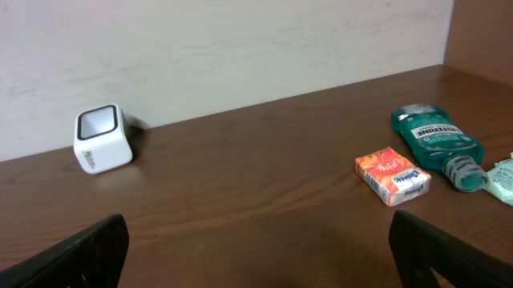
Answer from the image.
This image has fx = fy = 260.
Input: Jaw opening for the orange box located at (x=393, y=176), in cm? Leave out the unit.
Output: 7.3
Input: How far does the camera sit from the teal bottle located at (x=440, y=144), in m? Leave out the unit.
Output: 0.324
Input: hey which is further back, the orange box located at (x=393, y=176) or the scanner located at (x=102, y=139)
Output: scanner
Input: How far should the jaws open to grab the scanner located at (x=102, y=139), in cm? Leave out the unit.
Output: 8.9
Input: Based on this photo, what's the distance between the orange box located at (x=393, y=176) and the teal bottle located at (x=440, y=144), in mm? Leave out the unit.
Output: 83
